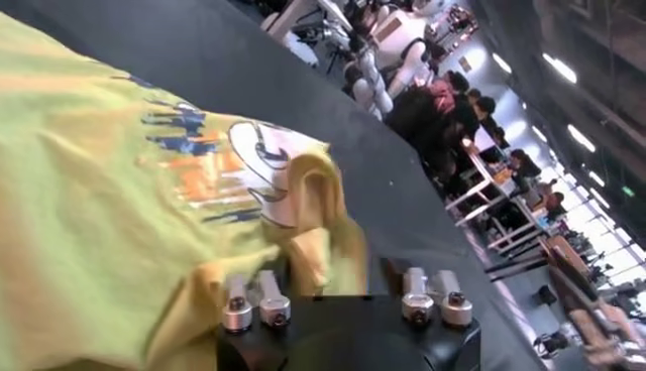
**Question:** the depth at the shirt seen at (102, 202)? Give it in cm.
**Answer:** 20 cm

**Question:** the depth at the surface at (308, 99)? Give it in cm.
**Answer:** 51 cm

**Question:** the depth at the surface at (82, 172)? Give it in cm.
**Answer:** 18 cm

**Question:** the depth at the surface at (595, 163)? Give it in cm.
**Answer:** 509 cm

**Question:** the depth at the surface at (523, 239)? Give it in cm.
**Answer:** 445 cm

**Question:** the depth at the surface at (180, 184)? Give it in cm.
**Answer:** 22 cm

